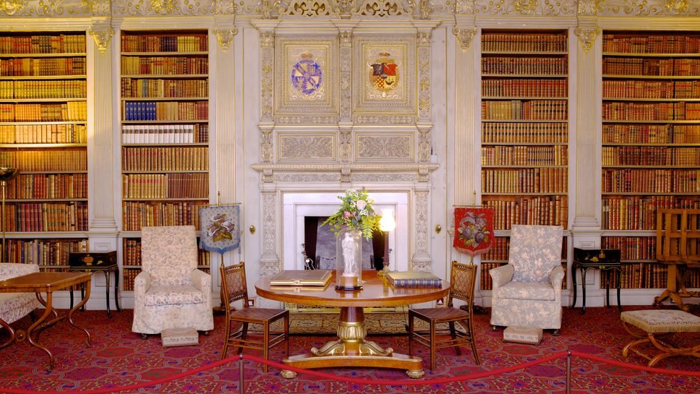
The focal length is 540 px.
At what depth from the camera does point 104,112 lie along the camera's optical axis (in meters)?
6.74

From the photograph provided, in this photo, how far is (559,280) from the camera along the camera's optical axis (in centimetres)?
548

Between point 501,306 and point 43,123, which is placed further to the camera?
point 43,123

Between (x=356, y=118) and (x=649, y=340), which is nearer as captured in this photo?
(x=649, y=340)

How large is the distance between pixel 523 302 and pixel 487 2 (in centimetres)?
375

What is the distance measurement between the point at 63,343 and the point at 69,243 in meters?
2.08

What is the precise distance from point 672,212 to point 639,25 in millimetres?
2380

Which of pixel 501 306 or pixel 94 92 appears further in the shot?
pixel 94 92

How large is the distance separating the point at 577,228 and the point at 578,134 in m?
1.17

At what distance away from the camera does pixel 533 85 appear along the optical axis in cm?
691

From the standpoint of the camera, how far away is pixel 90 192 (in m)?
6.79

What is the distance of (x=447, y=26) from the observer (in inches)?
268

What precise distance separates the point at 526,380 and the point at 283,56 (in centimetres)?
464

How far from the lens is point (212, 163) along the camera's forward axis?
679 centimetres

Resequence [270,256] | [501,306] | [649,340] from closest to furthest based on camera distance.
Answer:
[649,340], [501,306], [270,256]

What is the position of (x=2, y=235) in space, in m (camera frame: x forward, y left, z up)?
(6.68, 4.32, -0.48)

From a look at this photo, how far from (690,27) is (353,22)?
13.9 feet

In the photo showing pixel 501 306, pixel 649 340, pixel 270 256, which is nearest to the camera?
pixel 649 340

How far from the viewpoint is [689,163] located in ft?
22.8

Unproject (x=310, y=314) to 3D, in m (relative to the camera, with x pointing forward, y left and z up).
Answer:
(6.36, 0.46, -1.38)

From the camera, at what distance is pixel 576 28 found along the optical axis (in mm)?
6833

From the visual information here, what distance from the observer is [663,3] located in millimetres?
6899

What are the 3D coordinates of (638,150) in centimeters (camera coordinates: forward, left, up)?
(697, -368, 59)
